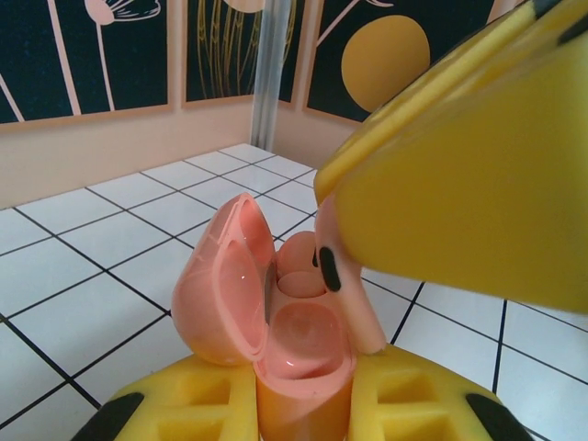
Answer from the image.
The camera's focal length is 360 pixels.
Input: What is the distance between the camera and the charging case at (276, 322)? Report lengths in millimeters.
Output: around 82mm
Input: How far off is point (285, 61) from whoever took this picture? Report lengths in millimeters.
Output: around 812mm
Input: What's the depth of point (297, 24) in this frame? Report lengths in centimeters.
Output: around 76.8cm
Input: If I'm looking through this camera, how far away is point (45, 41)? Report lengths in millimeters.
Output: around 448mm
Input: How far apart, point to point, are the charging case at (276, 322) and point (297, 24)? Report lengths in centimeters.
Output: around 81.8cm
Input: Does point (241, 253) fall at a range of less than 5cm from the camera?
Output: no
